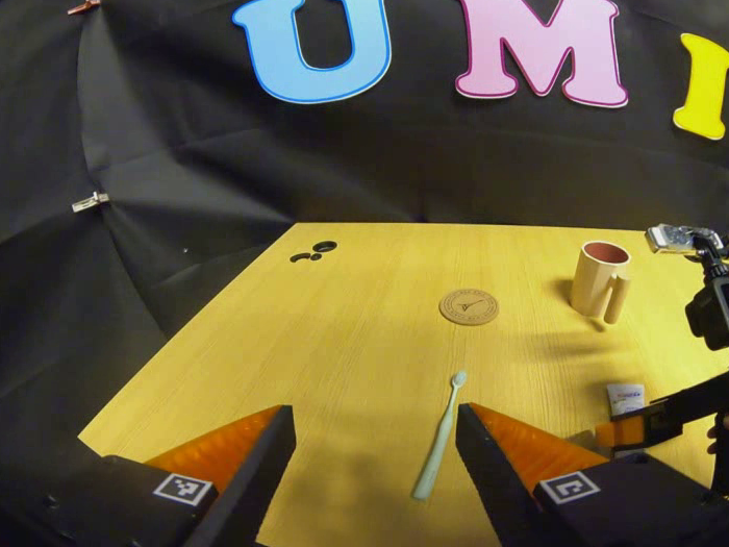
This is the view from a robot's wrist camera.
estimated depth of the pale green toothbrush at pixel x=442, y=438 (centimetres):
28.5
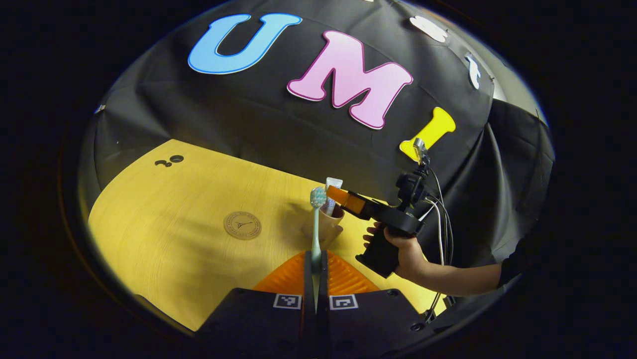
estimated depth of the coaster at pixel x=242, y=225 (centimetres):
32.7
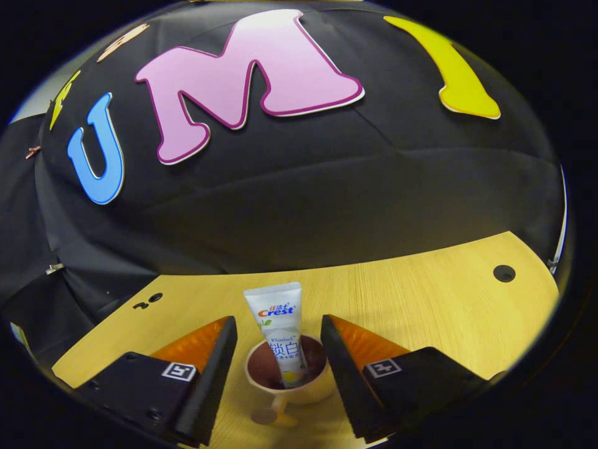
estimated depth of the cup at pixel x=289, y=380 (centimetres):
12.8
